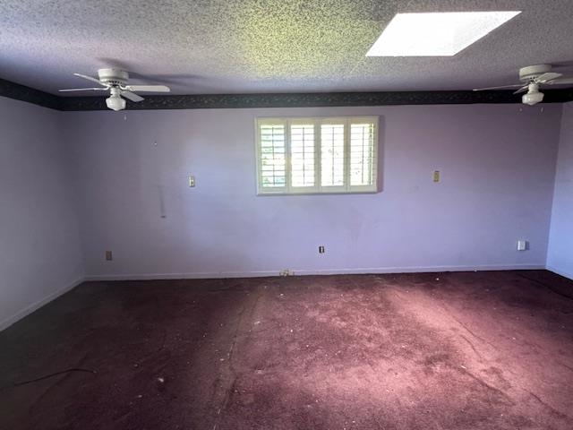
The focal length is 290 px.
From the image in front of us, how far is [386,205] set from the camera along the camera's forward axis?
157 inches

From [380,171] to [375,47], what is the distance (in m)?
1.90

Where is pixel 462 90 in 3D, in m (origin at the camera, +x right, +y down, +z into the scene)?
(2.29, -1.61, 3.76)

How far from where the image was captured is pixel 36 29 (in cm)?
178

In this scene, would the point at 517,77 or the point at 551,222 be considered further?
the point at 551,222

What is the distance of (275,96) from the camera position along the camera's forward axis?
3.73 m

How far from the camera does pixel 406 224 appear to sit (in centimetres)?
404

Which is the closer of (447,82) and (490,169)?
(447,82)

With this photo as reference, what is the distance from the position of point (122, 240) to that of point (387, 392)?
368cm

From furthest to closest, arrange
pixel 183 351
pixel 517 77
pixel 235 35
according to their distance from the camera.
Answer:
1. pixel 517 77
2. pixel 183 351
3. pixel 235 35

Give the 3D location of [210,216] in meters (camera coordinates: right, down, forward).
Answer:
(-1.03, 0.02, 3.95)

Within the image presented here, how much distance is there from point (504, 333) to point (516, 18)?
253 centimetres

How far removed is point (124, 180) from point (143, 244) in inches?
35.3

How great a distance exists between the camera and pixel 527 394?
6.43 ft

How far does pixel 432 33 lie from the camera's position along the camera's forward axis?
2.38 metres

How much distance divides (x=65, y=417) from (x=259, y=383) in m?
1.24

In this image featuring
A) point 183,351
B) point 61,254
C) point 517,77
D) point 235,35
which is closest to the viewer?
point 235,35

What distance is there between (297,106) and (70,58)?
7.82 feet

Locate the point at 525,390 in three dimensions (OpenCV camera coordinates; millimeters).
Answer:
(1649, 1210, 1999)

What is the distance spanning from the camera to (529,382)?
2.07 meters

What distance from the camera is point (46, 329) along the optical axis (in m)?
2.87

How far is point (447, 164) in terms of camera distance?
3930 millimetres

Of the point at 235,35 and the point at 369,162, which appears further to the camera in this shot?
the point at 369,162
